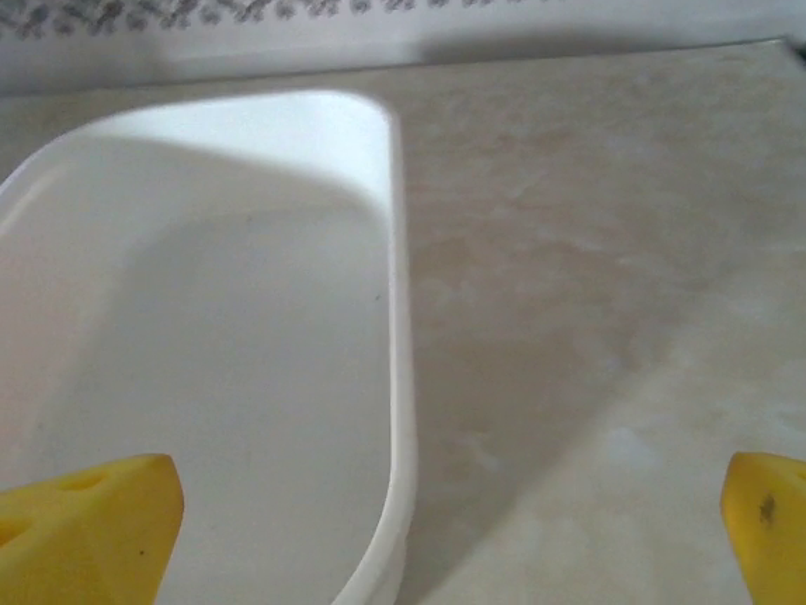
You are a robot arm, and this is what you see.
How far are the pincers' tips from the white tray at (204,278)? A rough figure will do. 21 cm
